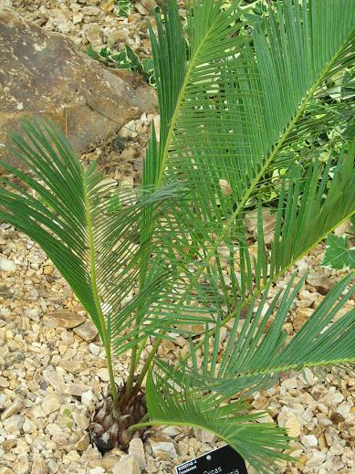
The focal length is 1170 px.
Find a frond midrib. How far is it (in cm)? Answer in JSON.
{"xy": [177, 106], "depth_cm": 174.0}
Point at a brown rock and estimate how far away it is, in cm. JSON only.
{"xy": [63, 320], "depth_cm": 211.4}
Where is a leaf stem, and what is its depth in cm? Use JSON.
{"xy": [98, 303], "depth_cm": 167.0}
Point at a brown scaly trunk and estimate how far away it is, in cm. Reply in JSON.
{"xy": [118, 422], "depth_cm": 188.4}
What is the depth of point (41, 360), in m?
2.043
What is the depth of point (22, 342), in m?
2.063
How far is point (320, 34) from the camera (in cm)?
176.3
